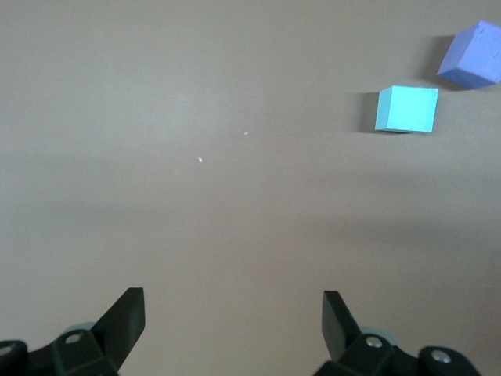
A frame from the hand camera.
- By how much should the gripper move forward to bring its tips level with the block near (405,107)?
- 10.6in
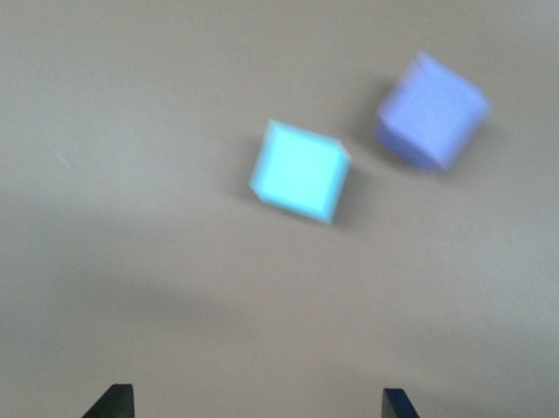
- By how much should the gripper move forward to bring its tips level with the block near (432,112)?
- 7.0in
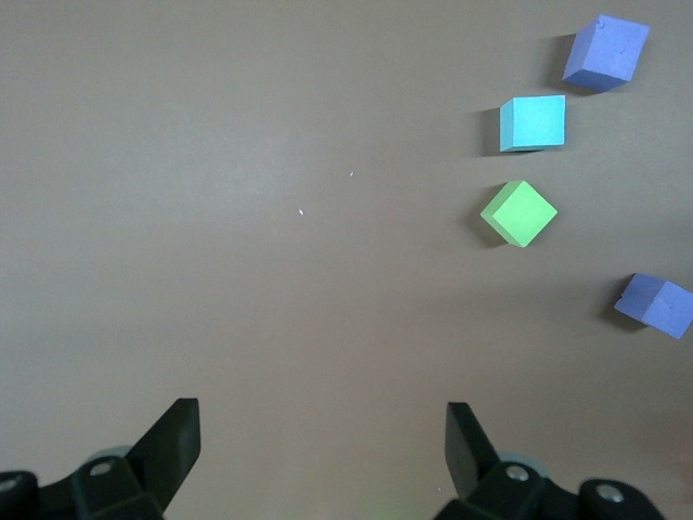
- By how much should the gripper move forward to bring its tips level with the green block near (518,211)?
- 14.6in
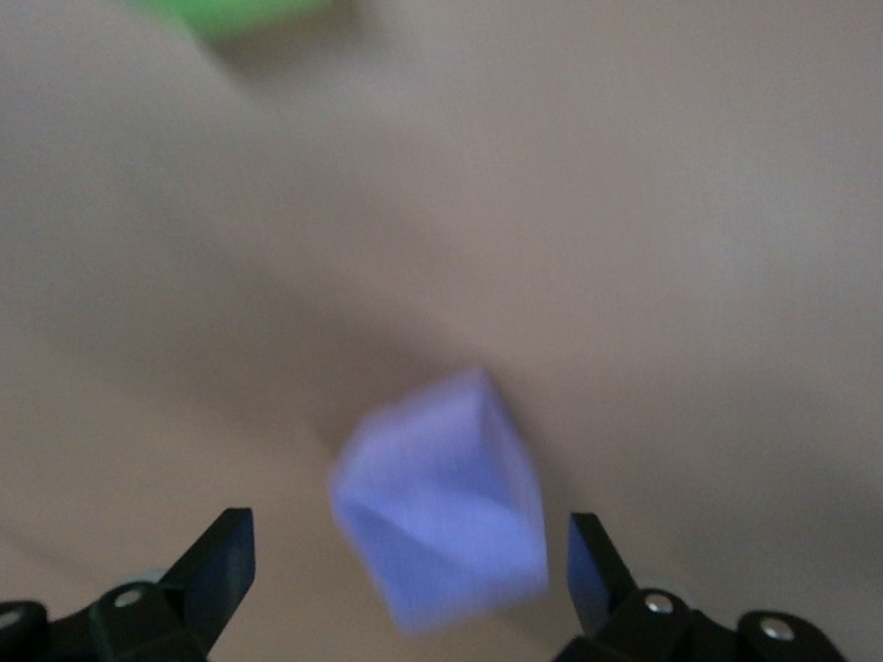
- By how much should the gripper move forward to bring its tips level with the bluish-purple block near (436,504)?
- 0.4in
